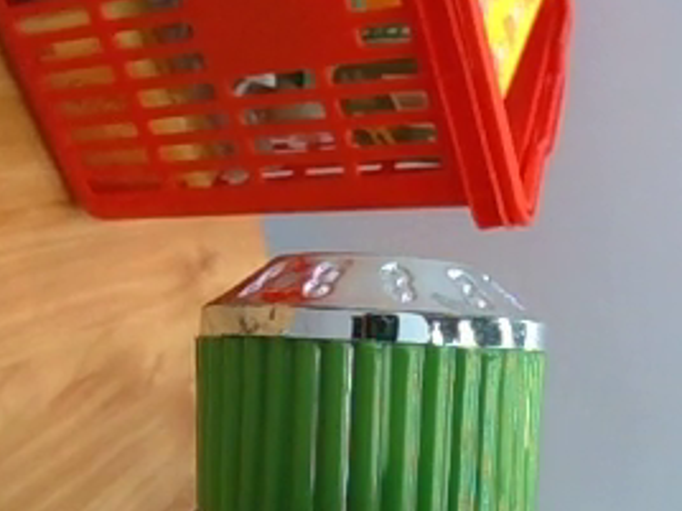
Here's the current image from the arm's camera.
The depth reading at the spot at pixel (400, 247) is 851 mm.
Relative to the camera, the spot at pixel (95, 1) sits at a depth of 524 mm.
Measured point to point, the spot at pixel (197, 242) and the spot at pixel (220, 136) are 192 mm apart.
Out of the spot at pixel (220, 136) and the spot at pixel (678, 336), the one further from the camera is the spot at pixel (678, 336).
